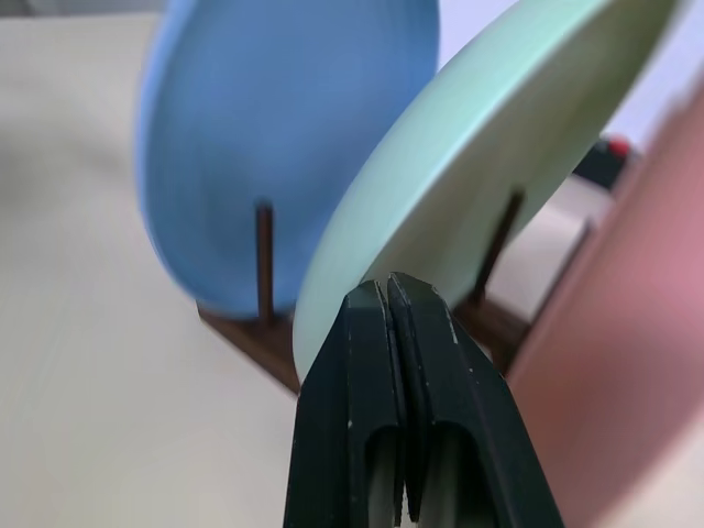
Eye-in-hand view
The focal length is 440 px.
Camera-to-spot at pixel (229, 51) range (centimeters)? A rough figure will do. about 16 centimeters
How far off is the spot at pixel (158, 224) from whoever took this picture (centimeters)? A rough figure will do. about 16 centimeters
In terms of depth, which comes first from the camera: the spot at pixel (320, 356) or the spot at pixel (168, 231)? the spot at pixel (320, 356)
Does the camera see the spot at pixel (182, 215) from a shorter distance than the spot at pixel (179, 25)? no
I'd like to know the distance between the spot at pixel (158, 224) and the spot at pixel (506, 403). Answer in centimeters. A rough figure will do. about 14 centimeters
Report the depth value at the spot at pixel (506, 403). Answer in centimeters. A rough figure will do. about 6 centimeters
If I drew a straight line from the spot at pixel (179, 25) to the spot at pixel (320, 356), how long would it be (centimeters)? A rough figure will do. about 12 centimeters
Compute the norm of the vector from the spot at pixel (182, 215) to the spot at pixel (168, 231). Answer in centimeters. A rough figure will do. about 1 centimeter
